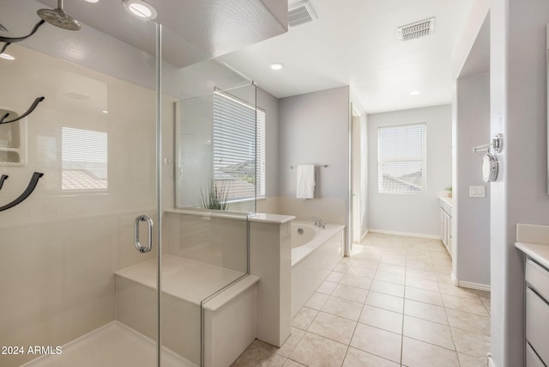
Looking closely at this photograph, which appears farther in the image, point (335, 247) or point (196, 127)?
point (335, 247)

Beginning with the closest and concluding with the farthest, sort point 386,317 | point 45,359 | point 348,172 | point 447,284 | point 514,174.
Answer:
point 514,174 → point 45,359 → point 386,317 → point 447,284 → point 348,172

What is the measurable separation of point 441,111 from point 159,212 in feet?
17.7

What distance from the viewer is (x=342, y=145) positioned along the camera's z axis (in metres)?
3.71

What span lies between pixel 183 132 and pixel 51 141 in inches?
35.9

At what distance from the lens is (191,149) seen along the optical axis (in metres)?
2.17

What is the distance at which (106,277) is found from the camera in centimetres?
197

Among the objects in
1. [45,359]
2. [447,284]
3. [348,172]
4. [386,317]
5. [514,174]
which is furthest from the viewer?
[348,172]

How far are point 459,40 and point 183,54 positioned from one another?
275cm

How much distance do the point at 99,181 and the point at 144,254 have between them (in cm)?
75

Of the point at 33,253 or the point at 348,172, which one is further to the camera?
the point at 348,172

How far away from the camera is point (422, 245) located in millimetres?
4293

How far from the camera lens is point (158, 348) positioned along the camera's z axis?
1550 mm

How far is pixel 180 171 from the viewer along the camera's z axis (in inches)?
85.2

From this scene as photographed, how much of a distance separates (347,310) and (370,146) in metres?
4.03

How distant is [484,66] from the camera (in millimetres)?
2326

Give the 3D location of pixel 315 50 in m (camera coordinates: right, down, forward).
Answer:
(0.46, -1.50, 2.63)

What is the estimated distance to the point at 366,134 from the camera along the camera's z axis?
529cm

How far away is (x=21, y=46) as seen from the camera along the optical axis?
4.95 feet

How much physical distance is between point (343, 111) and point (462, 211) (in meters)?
2.07

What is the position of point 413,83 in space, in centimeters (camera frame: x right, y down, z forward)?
(214, -153, 357)

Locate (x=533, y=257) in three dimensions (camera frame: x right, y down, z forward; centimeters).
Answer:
(122, 35, 109)

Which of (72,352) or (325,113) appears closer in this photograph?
(72,352)
